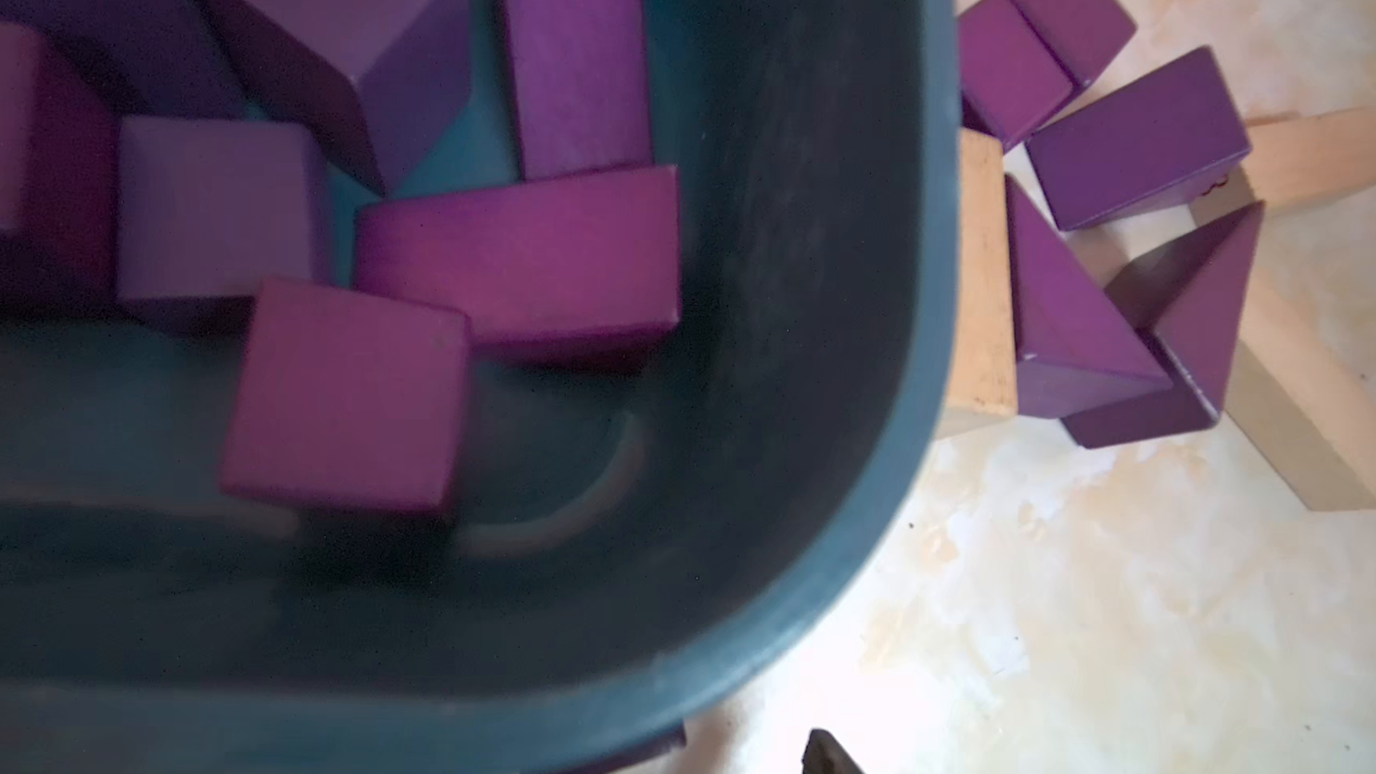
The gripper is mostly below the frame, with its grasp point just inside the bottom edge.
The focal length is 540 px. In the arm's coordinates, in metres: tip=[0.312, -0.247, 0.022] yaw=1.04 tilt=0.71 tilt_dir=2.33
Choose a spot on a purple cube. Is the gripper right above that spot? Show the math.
Purple cube: at (354, 378)
Where the gripper would land: (625, 756)
Gap right in the picture: about -0.044 m
Gap up in the picture: about 0.055 m
Picture right, in the arm's axes = (cos(yaw), sin(yaw)) = (cos(1.04), sin(1.04)) = (0.506, 0.862)
Picture up, in the arm's axes = (-sin(yaw), cos(yaw)) = (-0.862, 0.506)
Move = gap right * picture right + gap up * picture up = -0.044 * (0.506, 0.862) + 0.055 * (-0.862, 0.506) = (-0.070, -0.010) m
Goal = tip + move = (0.312, -0.247) + (-0.070, -0.010) = (0.242, -0.257) m
Distance to move = sqrt((-0.070)^2 + (-0.010)^2) = 0.071 m
Lined up (within 0.02 m)? 0.071 >= 0.02, so no
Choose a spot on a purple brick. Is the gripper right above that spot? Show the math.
Purple brick: at (1132, 155)
Where the gripper would land: (625, 756)
Gap right in the picture: about 0.141 m
Gap up in the picture: about 0.133 m
Picture right, in the arm's axes = (cos(yaw), sin(yaw)) = (cos(1.04), sin(1.04)) = (0.506, 0.862)
Picture up, in the arm's axes = (-sin(yaw), cos(yaw)) = (-0.862, 0.506)
Move = gap right * picture right + gap up * picture up = 0.141 * (0.506, 0.862) + 0.133 * (-0.862, 0.506) = (-0.043, 0.189) m
Goal = tip + move = (0.312, -0.247) + (-0.043, 0.189) = (0.269, -0.058) m
Distance to move = sqrt((-0.043)^2 + 0.189^2) = 0.194 m
Lined up (within 0.02 m)? 0.194 >= 0.02, so no
